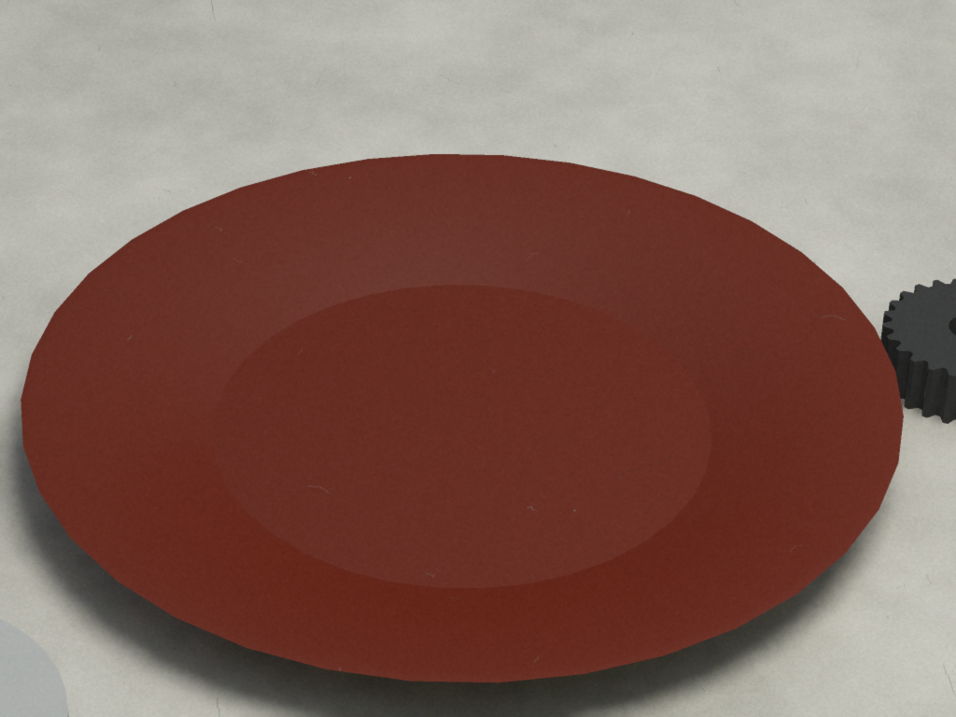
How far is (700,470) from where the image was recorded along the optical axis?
763 millimetres

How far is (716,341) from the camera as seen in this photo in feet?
2.64

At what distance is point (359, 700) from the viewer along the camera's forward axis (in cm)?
69.3

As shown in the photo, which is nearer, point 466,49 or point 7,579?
point 7,579

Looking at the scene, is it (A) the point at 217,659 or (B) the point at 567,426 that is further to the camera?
(B) the point at 567,426

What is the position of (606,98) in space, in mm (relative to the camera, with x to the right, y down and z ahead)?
(42, -86, 930)

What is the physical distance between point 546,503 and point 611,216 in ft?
0.42

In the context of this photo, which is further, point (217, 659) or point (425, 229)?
point (425, 229)

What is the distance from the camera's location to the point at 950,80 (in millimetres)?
943

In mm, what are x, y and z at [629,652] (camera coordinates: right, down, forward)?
(37, 71, 683)

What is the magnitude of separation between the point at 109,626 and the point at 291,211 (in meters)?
0.18

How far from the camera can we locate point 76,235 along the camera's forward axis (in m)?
0.86

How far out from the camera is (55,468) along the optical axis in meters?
0.74

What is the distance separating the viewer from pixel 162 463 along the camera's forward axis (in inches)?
29.68

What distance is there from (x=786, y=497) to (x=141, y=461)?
17.2 centimetres

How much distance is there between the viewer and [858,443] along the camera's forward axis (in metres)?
0.75

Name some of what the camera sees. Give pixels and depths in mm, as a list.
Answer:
- plate (461, 418): 780 mm

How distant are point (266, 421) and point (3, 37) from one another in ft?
0.80
